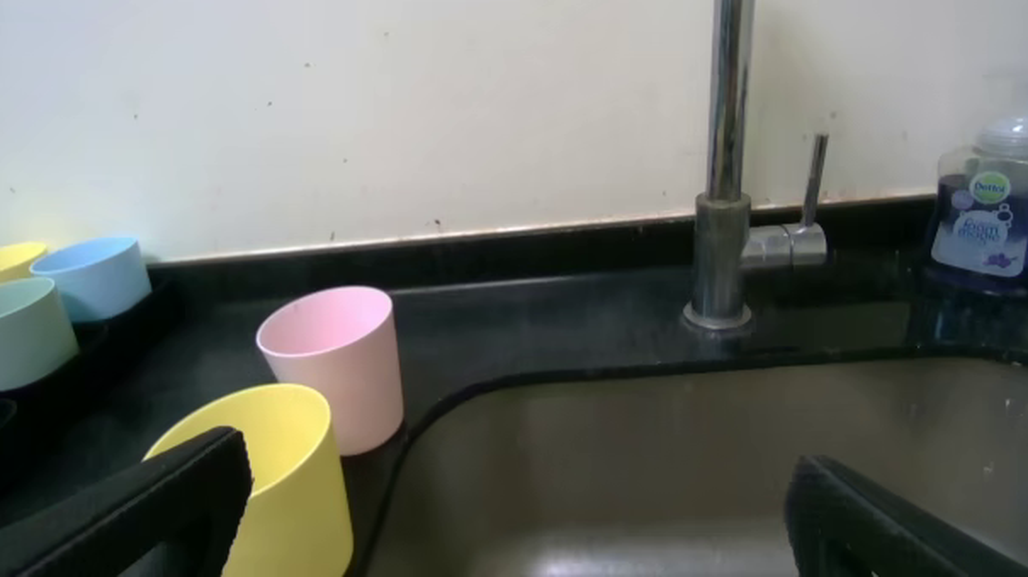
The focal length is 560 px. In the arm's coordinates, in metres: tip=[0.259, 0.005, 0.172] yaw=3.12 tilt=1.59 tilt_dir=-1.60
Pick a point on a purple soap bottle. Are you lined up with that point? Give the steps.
Purple soap bottle: pixel (1001, 204)
Where the gripper would land, going straight down: below the picture
Error right in the picture ≈ 0.318 m
Error up in the picture ≈ 0.298 m
Picture right, in the arm's axes = (cos(yaw), sin(yaw)) = (cos(3.12), sin(3.12)) = (-1.000, 0.022)
Picture up, in the arm's axes = (-sin(yaw), cos(yaw)) = (-0.022, -1.000)
Move = error right · picture right + error up · picture up = 0.318 · (-1.000, 0.022) + 0.298 · (-0.022, -1.000) = (-0.325, -0.291) m
Target = tip + move = (0.259, 0.005) + (-0.325, -0.291) = (-0.066, -0.286) m
Length of the move = √((-0.325)² + (-0.291)²) = 0.436 m
Lined up (within 0.02 m)? 0.436 ≥ 0.02, so no
